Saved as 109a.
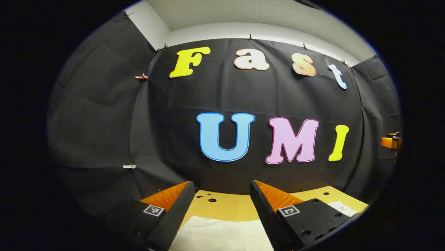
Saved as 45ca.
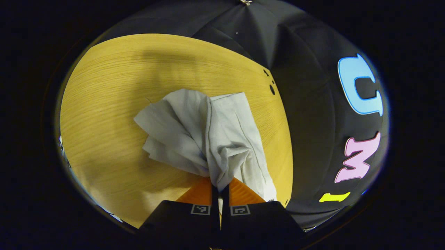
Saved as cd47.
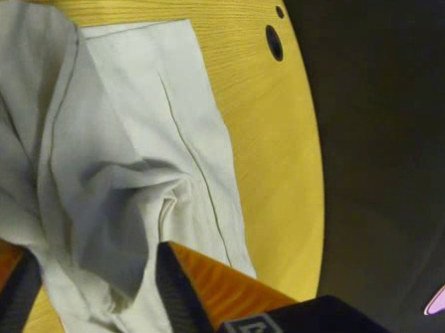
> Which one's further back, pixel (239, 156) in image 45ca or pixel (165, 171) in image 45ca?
Between pixel (239, 156) in image 45ca and pixel (165, 171) in image 45ca, the object deeper in the scene is pixel (239, 156) in image 45ca.
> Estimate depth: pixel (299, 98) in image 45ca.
The range from the camera to pixel (299, 98) in image 45ca is 393 mm.
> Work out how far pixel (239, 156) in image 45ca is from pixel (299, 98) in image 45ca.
Between pixel (239, 156) in image 45ca and pixel (299, 98) in image 45ca, the distance is 441 mm.
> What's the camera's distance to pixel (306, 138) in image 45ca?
From the lens, pixel (306, 138) in image 45ca is about 427 mm away.
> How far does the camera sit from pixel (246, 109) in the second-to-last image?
Measured from the camera, pixel (246, 109) in the second-to-last image is 219 mm away.
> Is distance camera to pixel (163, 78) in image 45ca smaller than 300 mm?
yes
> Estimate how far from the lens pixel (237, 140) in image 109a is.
From the look of it, pixel (237, 140) in image 109a is 743 mm from the camera.
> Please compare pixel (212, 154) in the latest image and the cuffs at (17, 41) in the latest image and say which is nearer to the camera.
When pixel (212, 154) in the latest image and the cuffs at (17, 41) in the latest image are compared by distance to the camera, the closer is the cuffs at (17, 41) in the latest image.
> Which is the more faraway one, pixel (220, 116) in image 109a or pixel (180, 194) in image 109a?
Between pixel (220, 116) in image 109a and pixel (180, 194) in image 109a, the more distant from the lens is pixel (220, 116) in image 109a.
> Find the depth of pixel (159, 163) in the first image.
The camera depth at pixel (159, 163) in the first image is 789 mm.
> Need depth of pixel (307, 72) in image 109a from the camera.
Looking through the camera, pixel (307, 72) in image 109a is about 707 mm away.
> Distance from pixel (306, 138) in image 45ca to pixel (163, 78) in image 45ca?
The distance of pixel (163, 78) in image 45ca from pixel (306, 138) in image 45ca is about 593 mm.
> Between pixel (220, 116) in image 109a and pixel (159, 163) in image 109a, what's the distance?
The actual distance between pixel (220, 116) in image 109a and pixel (159, 163) in image 109a is close to 622 mm.
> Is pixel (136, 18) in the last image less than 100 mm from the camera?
no
